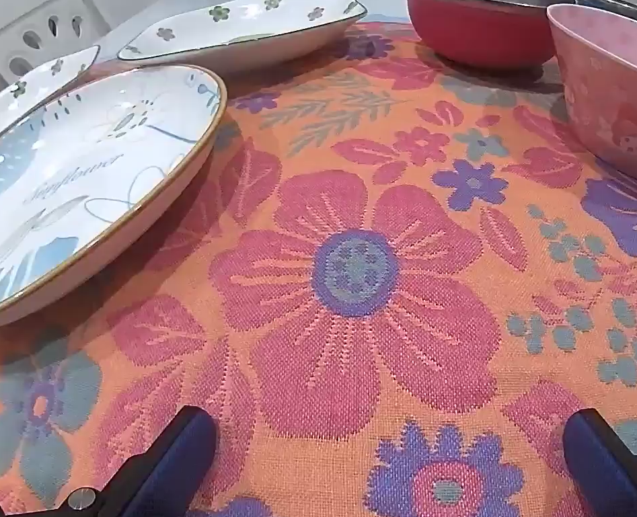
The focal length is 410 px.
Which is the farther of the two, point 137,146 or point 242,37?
point 242,37

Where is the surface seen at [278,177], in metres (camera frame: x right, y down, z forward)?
(-0.018, -0.036, 0.181)

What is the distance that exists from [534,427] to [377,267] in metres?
0.073

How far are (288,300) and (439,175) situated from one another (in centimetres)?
8.7

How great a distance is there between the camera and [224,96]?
18.4 cm

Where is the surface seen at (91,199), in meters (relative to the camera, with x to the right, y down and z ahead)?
(-0.115, -0.031, 0.185)

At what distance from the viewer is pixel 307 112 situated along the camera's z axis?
0.720ft

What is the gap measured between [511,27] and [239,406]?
238 mm

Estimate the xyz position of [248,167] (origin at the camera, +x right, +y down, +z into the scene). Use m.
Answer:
(-0.033, -0.042, 0.189)

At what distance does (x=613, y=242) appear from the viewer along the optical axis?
0.135 m

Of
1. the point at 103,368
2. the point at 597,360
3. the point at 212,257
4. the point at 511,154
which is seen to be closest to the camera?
the point at 597,360

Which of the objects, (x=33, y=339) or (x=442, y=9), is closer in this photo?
(x=33, y=339)

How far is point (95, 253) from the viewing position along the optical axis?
4.98 inches

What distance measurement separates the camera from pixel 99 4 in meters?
0.633

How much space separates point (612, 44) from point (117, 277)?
302mm

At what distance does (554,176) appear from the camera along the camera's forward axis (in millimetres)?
165

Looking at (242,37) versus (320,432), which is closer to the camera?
(320,432)

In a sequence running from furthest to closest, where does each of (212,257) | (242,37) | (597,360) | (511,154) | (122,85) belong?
(242,37) > (122,85) > (511,154) > (212,257) > (597,360)

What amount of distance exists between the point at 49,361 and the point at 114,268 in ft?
0.153

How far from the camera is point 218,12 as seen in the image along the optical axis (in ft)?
1.115

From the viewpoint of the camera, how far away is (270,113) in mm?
223

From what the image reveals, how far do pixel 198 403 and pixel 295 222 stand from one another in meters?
0.077

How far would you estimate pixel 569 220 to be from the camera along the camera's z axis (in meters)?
0.145
